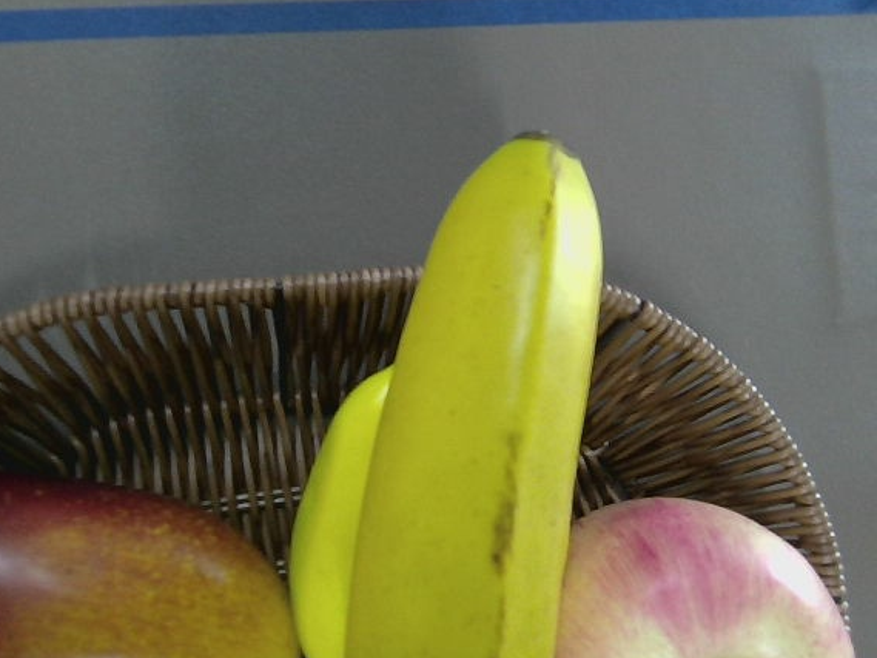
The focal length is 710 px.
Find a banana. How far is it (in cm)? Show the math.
Location: (484, 450)
Endpoints: (385, 407), (580, 433)
Apparent size = √((580 - 385)² + (433 - 407)²) = 197 px
Actual size ≈ 3.9 cm
Depth = focal length · actual size / apparent size = 710 · 3.9 / 197 = 14.1 cm
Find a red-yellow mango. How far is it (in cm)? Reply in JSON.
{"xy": [77, 590], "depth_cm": 16.9}
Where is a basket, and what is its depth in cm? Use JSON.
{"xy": [124, 389], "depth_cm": 21.3}
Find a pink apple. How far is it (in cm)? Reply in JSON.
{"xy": [709, 603], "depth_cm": 17.3}
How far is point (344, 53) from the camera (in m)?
0.245
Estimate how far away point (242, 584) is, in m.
0.185
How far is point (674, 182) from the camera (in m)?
0.263
